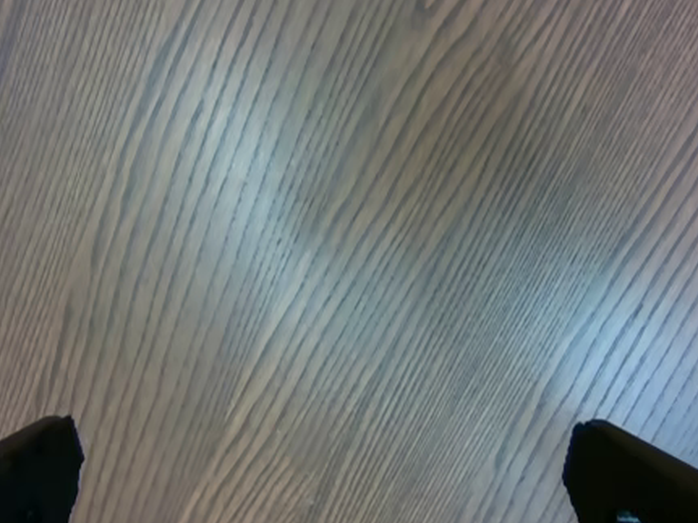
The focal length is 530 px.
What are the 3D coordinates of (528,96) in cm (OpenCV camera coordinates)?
(9.9, -9.2, 29.4)

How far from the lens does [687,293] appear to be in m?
0.318

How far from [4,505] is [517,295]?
0.945ft

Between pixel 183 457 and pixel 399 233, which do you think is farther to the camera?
pixel 183 457

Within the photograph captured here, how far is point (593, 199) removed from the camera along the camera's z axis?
30.6cm

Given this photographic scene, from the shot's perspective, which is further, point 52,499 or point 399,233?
point 399,233

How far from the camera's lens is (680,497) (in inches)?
2.73

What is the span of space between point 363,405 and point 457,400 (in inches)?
2.31

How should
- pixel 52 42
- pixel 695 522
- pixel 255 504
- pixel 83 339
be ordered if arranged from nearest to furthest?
pixel 695 522, pixel 52 42, pixel 83 339, pixel 255 504

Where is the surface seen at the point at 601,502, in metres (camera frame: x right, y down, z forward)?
(0.041, 0.039, 0.087)

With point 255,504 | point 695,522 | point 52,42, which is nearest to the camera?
point 695,522

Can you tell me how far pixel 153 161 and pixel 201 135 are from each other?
3.3cm

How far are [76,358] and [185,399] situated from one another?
2.91 inches

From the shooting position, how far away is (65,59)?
28.8 cm

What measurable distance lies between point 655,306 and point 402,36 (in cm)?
21.6

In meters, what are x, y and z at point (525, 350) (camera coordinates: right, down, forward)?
(0.107, 0.054, 0.325)

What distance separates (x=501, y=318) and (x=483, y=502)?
0.414 feet

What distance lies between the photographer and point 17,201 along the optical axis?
305 millimetres

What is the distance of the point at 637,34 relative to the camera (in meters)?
0.288

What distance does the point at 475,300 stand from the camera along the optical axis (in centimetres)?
31.9

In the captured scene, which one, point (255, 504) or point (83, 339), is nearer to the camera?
point (83, 339)

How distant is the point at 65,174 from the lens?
0.302m

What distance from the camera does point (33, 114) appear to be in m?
0.294
